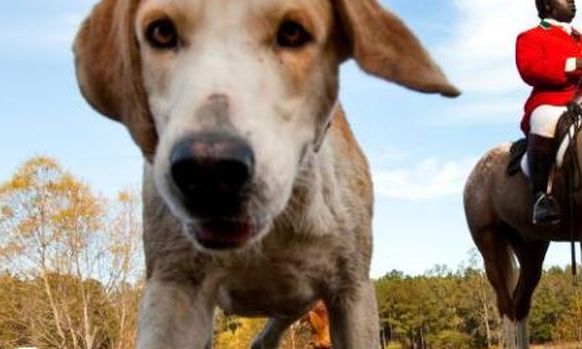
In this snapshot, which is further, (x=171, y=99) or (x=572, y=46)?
(x=572, y=46)

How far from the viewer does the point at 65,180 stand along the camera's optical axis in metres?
37.6

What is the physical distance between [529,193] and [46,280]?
30.6 metres

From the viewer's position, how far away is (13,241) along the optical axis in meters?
37.3

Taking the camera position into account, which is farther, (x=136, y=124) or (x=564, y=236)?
(x=564, y=236)

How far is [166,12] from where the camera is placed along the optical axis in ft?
8.21

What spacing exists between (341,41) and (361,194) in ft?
2.47

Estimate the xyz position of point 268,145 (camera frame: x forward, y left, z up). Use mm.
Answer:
(2253, 58, 73)

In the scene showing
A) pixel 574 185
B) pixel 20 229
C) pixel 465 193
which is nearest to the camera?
pixel 574 185

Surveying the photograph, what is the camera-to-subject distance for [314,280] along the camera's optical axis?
10.3 feet

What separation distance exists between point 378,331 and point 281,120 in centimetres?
106

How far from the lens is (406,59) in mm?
2791

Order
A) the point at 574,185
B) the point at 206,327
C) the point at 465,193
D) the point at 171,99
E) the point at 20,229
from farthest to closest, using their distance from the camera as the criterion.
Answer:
1. the point at 20,229
2. the point at 465,193
3. the point at 574,185
4. the point at 206,327
5. the point at 171,99

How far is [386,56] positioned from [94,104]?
0.92 metres

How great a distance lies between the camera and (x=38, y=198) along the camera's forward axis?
37.3 metres

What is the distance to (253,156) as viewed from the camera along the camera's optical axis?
2.14 metres

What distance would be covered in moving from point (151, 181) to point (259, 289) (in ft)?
1.79

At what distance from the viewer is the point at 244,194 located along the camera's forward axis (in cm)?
214

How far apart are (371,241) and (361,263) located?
0.53ft

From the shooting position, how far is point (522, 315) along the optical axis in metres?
12.7

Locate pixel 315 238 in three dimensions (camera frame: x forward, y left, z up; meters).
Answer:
(3.04, -0.08, -0.22)

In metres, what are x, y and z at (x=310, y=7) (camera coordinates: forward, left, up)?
(2.65, -0.05, 0.48)

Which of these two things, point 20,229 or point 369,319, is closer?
point 369,319
